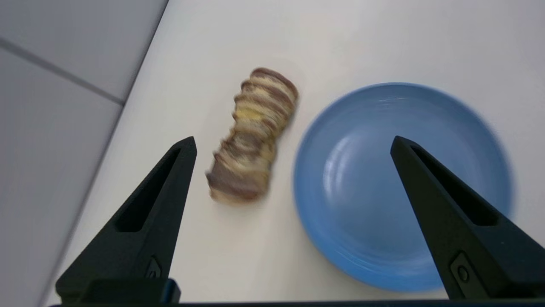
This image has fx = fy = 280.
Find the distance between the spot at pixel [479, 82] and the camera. The depth is 29.4 centimetres.
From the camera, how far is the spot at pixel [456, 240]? The depth is 8.1 centimetres.
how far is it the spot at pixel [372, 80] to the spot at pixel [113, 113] 33.1 centimetres or so.
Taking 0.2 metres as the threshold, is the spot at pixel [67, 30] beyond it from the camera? Yes
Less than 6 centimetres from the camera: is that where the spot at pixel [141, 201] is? No
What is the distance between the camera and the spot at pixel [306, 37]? Depth: 33.9 centimetres.
